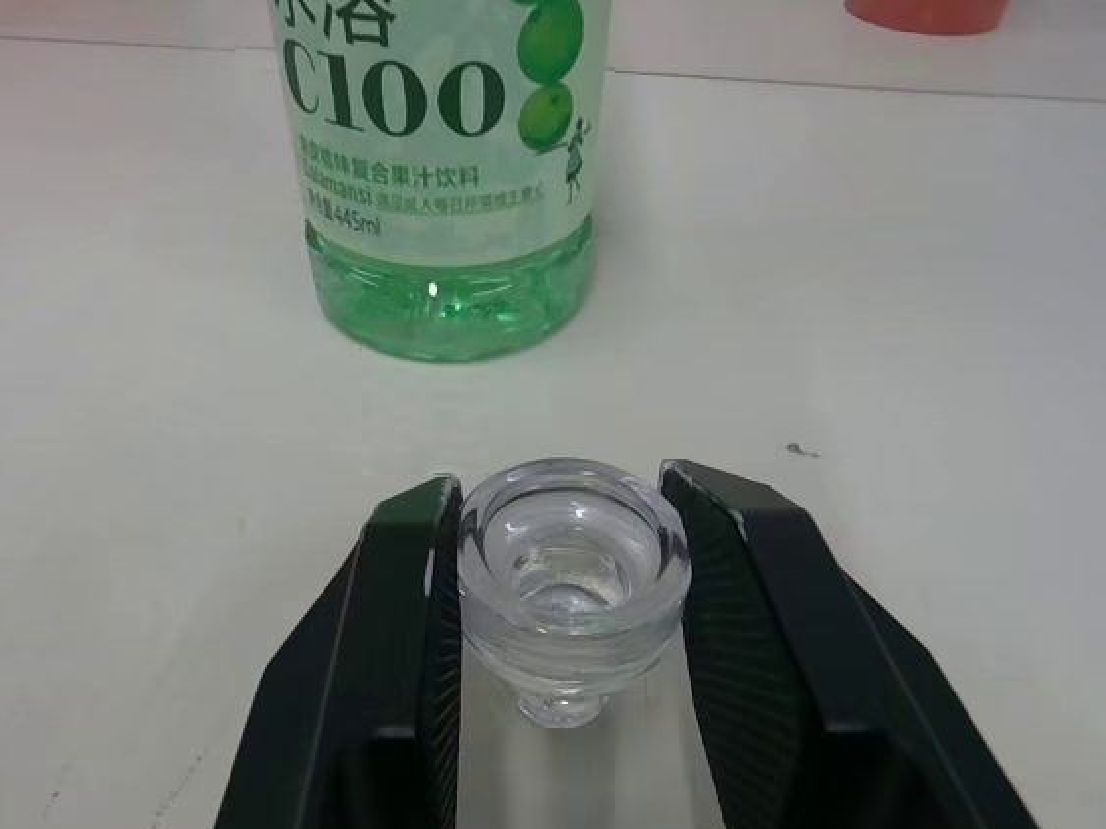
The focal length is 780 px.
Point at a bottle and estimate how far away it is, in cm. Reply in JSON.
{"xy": [442, 86], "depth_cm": 12.4}
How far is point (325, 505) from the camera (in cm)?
13.2
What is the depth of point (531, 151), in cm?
13.2
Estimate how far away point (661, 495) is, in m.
0.103
